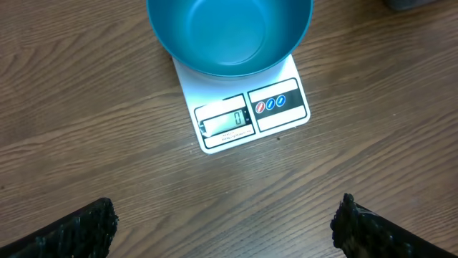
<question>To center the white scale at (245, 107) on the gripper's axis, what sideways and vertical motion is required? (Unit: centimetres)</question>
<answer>You'd move 2.1 centimetres right and 3.6 centimetres down.</answer>
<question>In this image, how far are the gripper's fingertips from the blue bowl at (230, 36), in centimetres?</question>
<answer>It measures 25.1 centimetres.</answer>
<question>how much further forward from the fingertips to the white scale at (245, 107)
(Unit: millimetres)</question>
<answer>214 millimetres along the approach axis.</answer>
